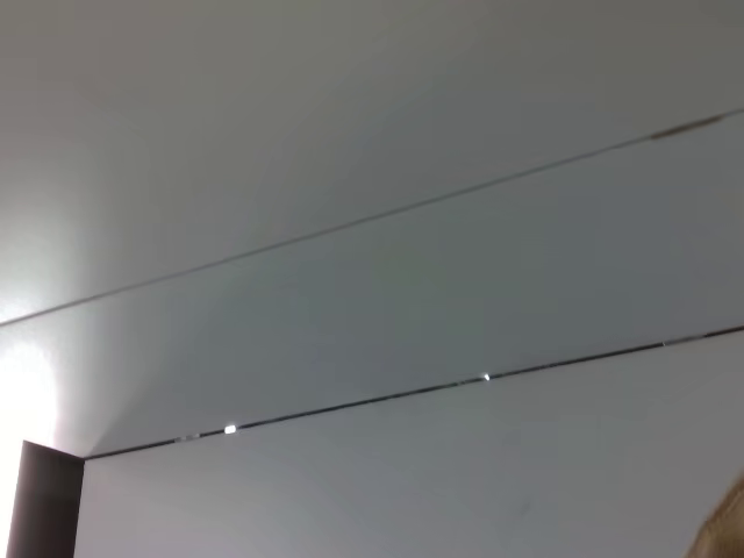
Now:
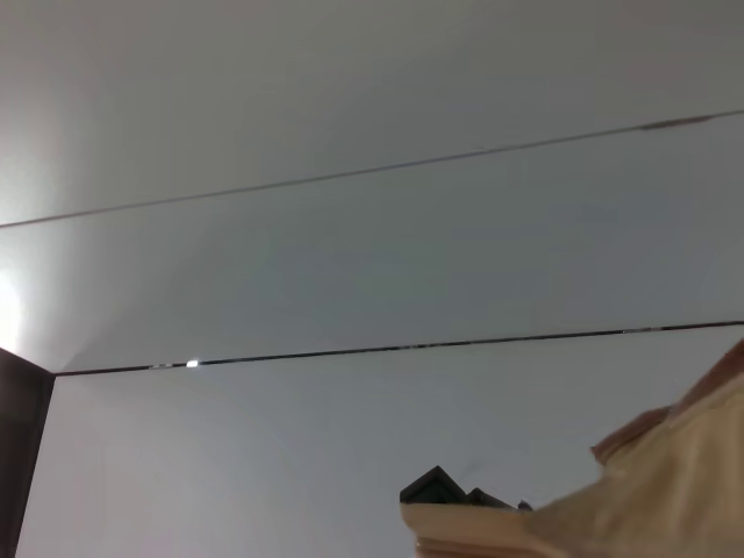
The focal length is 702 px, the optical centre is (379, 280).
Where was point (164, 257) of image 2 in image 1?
[172, 331]
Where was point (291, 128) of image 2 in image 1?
[279, 187]
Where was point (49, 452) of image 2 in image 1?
[86, 541]
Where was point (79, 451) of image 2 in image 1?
[116, 536]
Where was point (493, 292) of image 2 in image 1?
[517, 323]
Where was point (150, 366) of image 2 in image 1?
[177, 439]
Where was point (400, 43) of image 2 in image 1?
[378, 87]
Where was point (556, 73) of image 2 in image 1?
[548, 95]
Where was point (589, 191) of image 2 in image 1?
[603, 209]
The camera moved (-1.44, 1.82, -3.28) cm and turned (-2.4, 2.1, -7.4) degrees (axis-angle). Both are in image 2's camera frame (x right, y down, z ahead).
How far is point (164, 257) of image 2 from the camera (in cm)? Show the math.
In image 1: (172, 331)
Lens distortion: small
Without the rotation = (172, 331) rotated by (2.4, -2.1, 7.4) degrees = (141, 273)
Parallax in x = 141 - 164 = -23 px
Pixels from centre = 141 - 379 = -238 px
Depth = (focal length * move right - pixels from centre * move ahead) / parallax = (702 * (-1.44) - (-238) * (-3.28)) / (-23) = (-1010.88 - 780.64) / (-23) = -1791.52 / (-23) = 77.9 cm
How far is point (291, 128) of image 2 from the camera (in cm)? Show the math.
In image 1: (279, 187)
Lens distortion: small
Without the rotation = (279, 187) rotated by (2.4, -2.1, 7.4) degrees = (267, 142)
Parallax in x = 267 - 291 = -24 px
Pixels from centre = 267 - 379 = -112 px
Depth = (focal length * move right - pixels from centre * move ahead) / parallax = (702 * (-1.44) - (-112) * (-3.28)) / (-24) = (-1010.88 - 367.36) / (-24) = -1378.24 / (-24) = 57.4 cm
